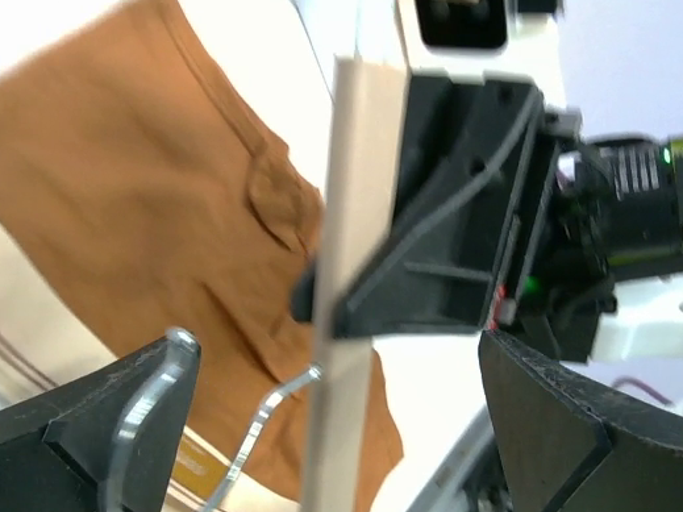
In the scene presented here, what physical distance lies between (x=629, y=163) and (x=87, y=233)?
10.21 inches

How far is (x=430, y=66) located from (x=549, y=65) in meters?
0.273

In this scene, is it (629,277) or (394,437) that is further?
(394,437)

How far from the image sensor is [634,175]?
0.245 metres

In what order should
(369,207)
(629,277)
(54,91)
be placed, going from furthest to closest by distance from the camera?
(629,277)
(54,91)
(369,207)

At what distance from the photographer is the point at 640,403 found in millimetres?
87

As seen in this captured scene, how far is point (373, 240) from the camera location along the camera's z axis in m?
0.162

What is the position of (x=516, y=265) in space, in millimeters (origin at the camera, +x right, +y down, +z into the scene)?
(73, 4, 212)

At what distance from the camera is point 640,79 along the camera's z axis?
26.48 inches

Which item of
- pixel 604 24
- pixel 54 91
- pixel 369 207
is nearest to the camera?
pixel 369 207

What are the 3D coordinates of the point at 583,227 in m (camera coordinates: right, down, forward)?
(0.123, -0.015, 0.258)

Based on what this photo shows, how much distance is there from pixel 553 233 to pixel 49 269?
0.830ft

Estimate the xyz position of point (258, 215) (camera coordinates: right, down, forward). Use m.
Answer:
(-0.052, -0.025, 0.329)

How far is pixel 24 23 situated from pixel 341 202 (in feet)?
0.614

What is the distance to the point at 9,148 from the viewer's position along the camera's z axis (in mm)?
220

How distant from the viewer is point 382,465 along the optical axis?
384 mm

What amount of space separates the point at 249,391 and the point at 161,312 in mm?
71

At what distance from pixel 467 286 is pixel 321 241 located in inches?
2.68

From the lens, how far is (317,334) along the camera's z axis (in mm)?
159

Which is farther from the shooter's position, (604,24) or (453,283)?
(604,24)

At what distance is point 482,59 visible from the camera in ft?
1.680

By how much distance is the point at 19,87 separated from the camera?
0.748ft

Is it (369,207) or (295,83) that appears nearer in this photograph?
(369,207)
